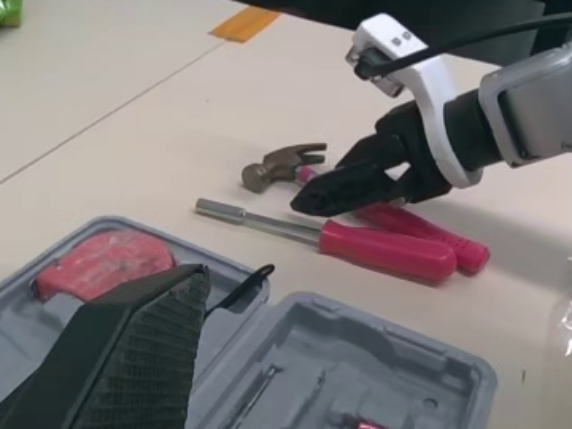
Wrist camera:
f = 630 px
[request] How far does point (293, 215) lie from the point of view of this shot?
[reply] It's about 43.1cm away.
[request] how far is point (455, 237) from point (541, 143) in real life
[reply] About 8.4cm, straight-line.
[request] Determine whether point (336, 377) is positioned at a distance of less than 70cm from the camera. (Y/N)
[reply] Y
